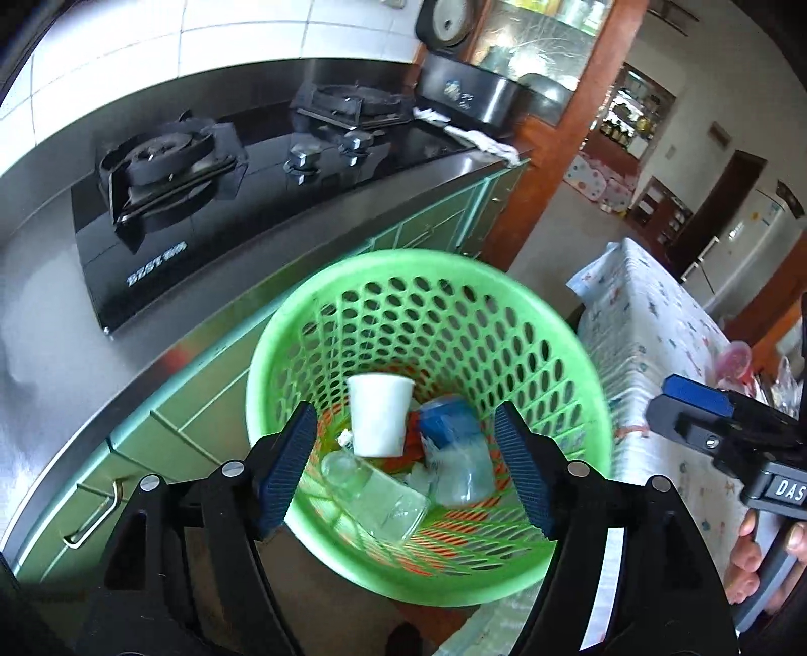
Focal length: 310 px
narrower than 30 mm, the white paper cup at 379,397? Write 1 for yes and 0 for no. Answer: 0
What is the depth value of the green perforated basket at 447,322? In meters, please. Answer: The green perforated basket at 447,322 sits about 0.320 m away.
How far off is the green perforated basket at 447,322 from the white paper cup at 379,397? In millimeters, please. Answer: They're about 103 mm apart.
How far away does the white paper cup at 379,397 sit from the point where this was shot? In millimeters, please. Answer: The camera is 304 mm from the white paper cup at 379,397.
